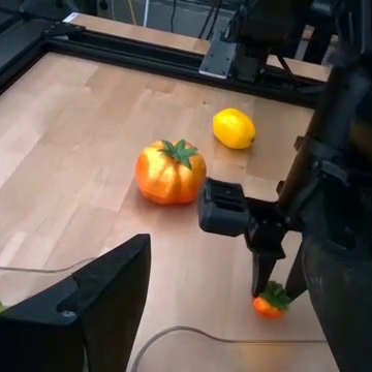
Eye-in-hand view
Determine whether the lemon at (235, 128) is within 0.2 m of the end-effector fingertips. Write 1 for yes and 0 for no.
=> 0
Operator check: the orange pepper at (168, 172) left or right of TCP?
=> The answer is left.
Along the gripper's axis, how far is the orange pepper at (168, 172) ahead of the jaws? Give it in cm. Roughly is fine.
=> The orange pepper at (168, 172): 25 cm.
